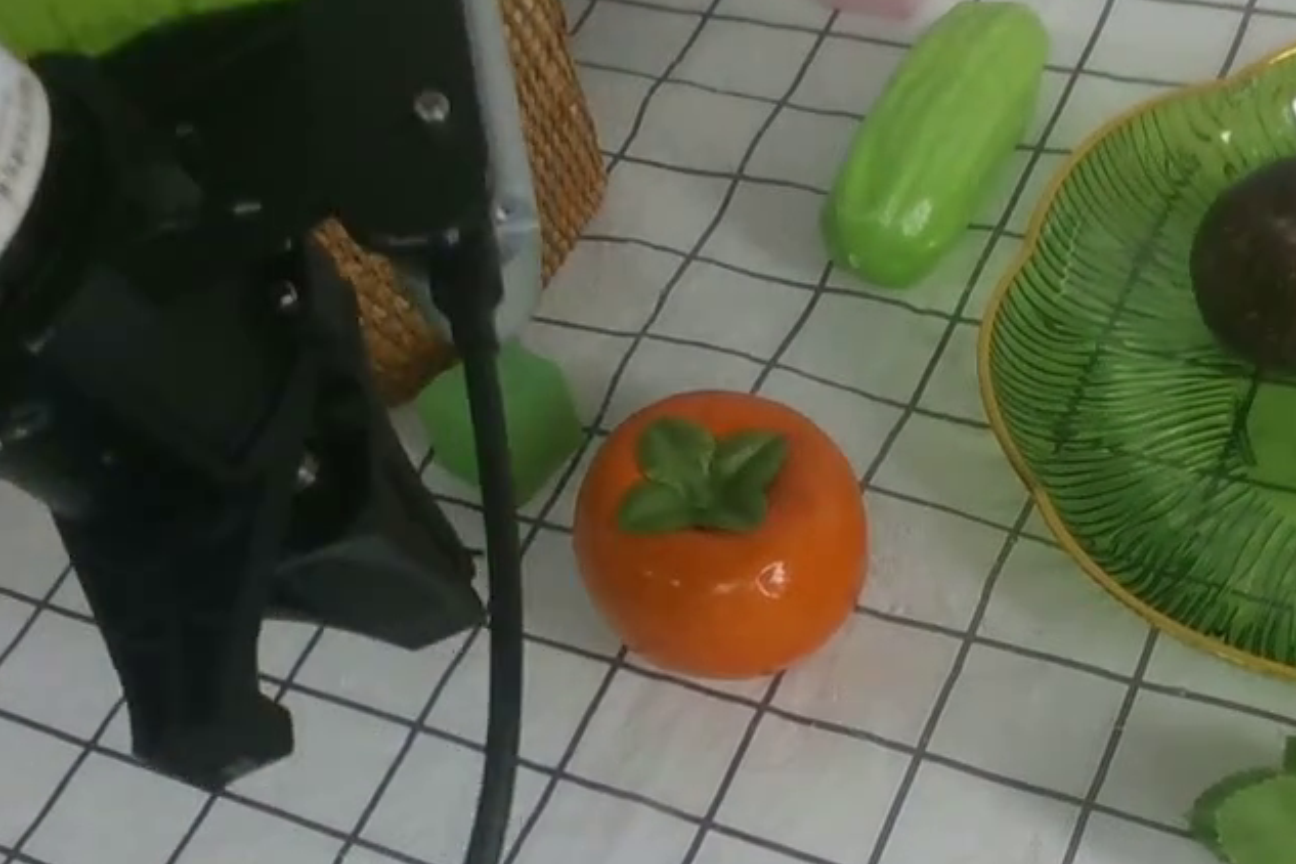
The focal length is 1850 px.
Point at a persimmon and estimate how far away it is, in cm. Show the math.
Position in the image: (723, 500)
Edge pixels: (576, 535), (867, 535)
Size in the image = 867 − 576 = 291 px
Real size ≈ 8.0 cm
Distance from the camera = focal length × real size ÷ size in the image = 1850 × 8.0 ÷ 291 = 50.9 cm
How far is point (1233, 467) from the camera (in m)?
0.549
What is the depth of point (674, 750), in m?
0.530
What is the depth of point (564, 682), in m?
0.550
